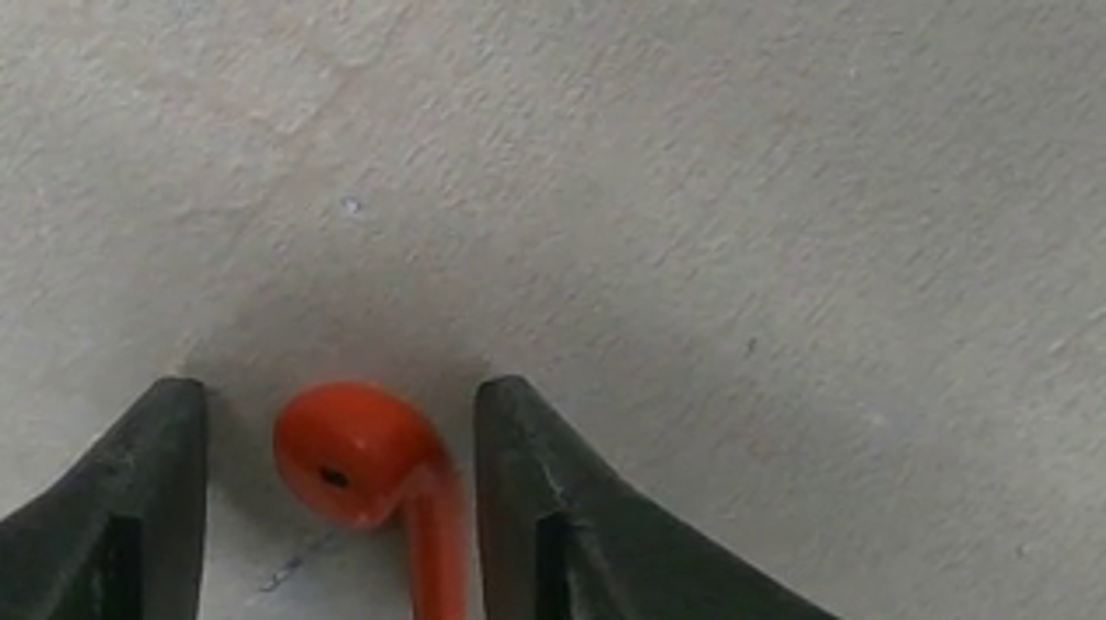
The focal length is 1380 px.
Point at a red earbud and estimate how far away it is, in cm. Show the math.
Pixel: (365, 460)
Edges: (359, 529), (443, 449)
Apparent size = sqrt((443 - 359)^2 + (529 - 449)^2) = 116 px
True size ≈ 1.3 cm
Depth = focal length * true size / apparent size = 1380 * 1.3 / 116 = 15.5 cm
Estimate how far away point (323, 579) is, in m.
0.159
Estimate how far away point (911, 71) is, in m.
0.141
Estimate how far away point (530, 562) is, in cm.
10.7
